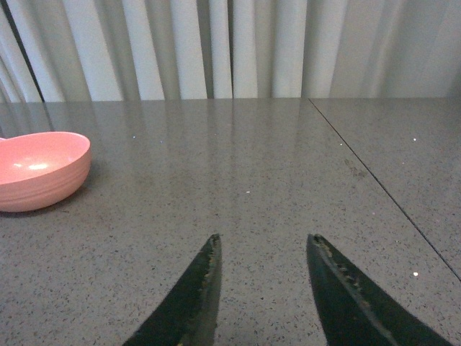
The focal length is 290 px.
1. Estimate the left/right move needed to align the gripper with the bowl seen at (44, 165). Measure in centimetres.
left: 26 cm
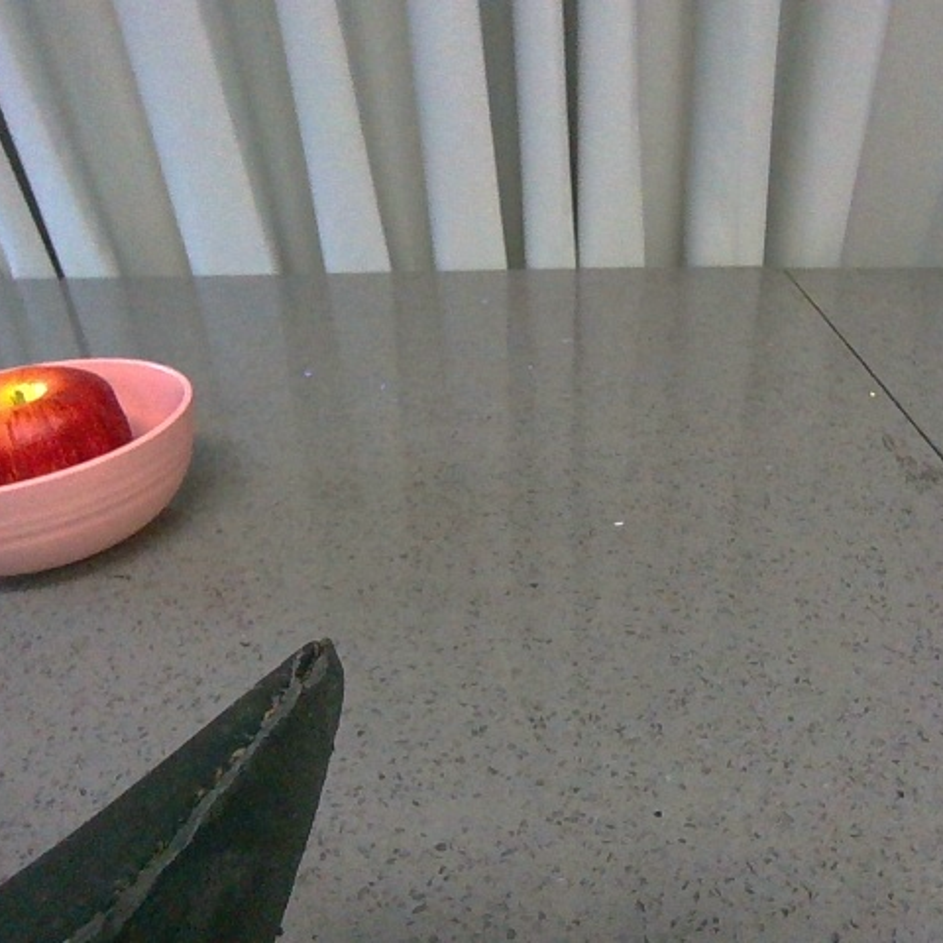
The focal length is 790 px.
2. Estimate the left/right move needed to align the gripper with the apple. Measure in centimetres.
left: 23 cm
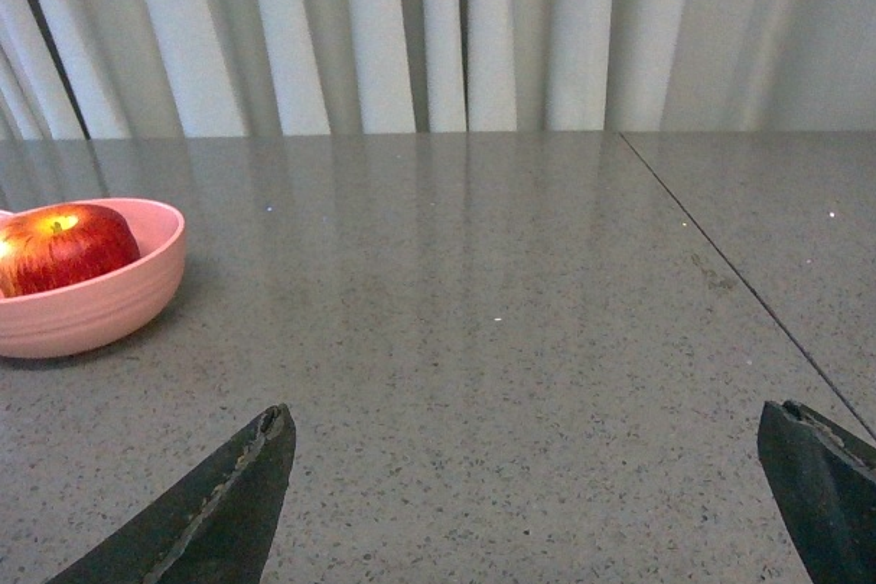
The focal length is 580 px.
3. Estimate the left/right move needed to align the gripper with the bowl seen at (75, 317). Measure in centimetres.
left: 20 cm
